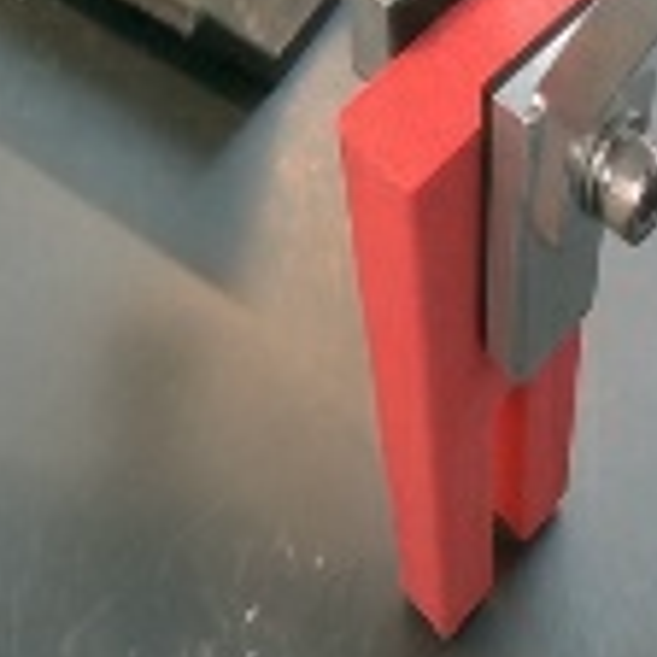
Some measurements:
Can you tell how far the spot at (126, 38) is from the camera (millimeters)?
Approx. 298mm.
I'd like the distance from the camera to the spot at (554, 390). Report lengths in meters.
Approx. 0.182m.
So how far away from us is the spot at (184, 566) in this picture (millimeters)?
Approx. 211mm.
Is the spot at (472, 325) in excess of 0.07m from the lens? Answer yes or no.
Yes.
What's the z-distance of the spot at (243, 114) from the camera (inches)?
Approx. 10.9in.
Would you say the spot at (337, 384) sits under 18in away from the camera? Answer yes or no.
Yes.
